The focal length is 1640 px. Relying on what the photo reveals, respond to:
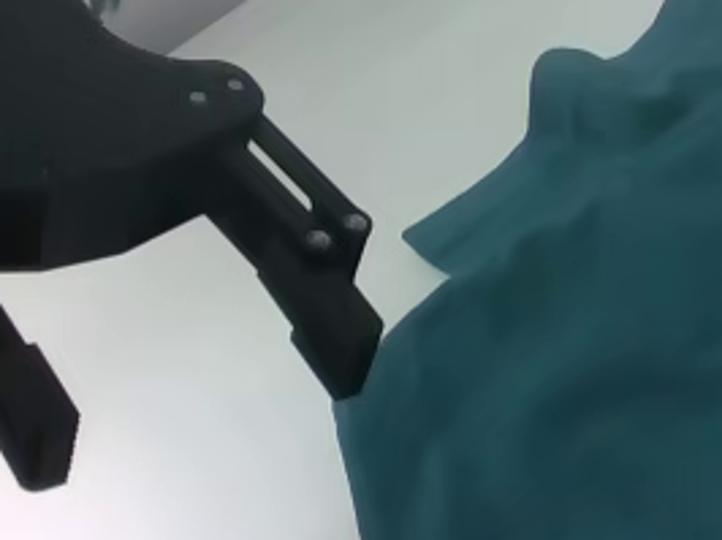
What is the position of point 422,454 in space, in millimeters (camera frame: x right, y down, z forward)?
(17, 51, 457)

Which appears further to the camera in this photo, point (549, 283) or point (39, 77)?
point (549, 283)

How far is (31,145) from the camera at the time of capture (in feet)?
1.05

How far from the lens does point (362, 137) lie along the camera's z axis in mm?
650

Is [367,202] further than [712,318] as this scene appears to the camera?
Yes

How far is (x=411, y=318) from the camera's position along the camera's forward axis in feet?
1.67

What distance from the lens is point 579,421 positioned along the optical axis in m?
0.44

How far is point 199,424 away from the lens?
55.6 cm

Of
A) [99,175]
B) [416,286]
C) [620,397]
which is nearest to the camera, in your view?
[99,175]

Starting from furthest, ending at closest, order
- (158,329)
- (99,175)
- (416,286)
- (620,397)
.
(158,329) → (416,286) → (620,397) → (99,175)

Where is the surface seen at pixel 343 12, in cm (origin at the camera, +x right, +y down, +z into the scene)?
(-0.8, -11.8, 75.7)

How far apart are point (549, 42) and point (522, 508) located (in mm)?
251

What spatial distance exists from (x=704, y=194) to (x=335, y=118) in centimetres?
23.3

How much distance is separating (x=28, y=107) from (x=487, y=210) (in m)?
0.24

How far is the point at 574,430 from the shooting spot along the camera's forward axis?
1.436 feet

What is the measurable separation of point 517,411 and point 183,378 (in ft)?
0.55

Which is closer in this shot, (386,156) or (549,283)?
(549,283)

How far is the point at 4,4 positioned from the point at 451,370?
0.19m

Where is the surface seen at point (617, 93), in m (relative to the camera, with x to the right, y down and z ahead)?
(0.086, -0.059, 0.544)

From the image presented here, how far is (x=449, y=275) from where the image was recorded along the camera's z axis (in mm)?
533

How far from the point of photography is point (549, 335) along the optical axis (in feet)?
1.55

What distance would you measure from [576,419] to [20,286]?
1.112 feet

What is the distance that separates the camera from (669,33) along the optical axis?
57.3 centimetres
